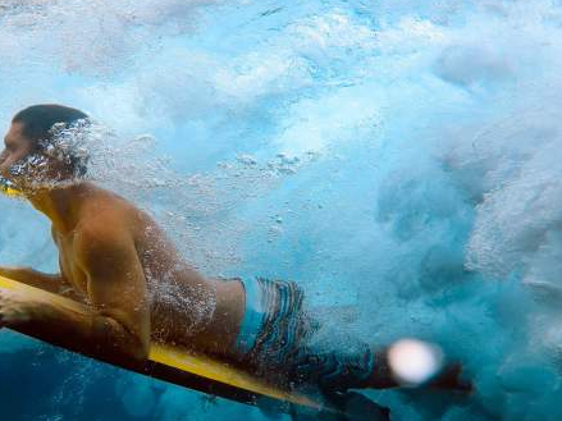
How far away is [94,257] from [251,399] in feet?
6.28

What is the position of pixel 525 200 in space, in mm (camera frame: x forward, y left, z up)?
(4339, -1810, 69)

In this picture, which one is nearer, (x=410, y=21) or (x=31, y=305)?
(x=31, y=305)

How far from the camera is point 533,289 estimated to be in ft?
14.6

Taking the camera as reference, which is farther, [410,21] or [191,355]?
[410,21]

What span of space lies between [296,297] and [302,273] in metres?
3.36

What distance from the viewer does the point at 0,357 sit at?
51.9 feet

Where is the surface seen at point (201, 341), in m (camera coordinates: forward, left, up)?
(3.48, 0.53, -0.86)

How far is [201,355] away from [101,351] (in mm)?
1121

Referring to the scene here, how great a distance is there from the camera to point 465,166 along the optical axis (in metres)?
5.45

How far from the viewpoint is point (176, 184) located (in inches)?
235

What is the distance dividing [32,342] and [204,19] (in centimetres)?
1150

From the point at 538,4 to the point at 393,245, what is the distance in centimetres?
262

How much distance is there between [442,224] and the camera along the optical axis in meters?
5.83

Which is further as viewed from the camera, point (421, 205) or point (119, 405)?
point (119, 405)

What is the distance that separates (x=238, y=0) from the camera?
243 inches

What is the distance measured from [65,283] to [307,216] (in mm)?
4157

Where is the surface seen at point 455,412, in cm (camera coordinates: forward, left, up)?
(605, -186, -220)

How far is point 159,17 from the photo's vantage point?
6.18m

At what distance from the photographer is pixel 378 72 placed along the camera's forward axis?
24.5 ft

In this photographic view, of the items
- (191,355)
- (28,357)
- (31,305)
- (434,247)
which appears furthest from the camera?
(28,357)

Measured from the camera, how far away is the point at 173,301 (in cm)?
314

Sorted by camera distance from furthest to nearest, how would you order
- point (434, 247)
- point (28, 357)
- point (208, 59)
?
point (28, 357) → point (208, 59) → point (434, 247)
